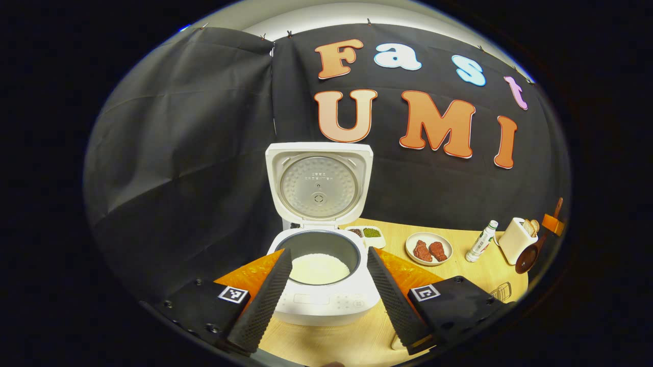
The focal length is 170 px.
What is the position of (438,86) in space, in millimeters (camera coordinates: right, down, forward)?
(518, -519, 478)

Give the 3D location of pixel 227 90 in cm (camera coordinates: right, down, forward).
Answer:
(-48.6, -53.2, 56.1)

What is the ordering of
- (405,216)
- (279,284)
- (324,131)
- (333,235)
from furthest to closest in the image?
(324,131) > (405,216) > (333,235) > (279,284)

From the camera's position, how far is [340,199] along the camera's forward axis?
1.355 feet

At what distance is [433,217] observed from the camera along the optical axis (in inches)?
26.86

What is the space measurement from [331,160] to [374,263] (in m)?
0.27

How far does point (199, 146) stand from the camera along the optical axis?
0.50 m

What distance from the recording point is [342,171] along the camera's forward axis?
36.6 cm

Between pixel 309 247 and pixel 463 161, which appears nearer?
pixel 309 247

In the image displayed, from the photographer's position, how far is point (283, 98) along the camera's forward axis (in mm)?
881

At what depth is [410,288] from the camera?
6.7cm

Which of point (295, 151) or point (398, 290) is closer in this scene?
point (398, 290)

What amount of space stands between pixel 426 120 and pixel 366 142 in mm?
320

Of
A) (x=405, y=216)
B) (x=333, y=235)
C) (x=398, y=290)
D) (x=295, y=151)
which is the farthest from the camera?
(x=405, y=216)

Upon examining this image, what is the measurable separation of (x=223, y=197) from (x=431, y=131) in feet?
3.37

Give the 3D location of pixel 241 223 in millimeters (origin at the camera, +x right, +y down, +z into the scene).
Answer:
(-479, 244, 802)

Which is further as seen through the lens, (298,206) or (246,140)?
(246,140)

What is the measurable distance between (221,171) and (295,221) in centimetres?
48.6

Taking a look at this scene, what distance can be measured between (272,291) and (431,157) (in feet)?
2.53

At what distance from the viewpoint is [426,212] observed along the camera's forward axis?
2.276 ft

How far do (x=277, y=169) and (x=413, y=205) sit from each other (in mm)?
668

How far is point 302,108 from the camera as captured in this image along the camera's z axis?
87.6 cm

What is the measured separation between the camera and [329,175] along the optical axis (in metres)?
0.38
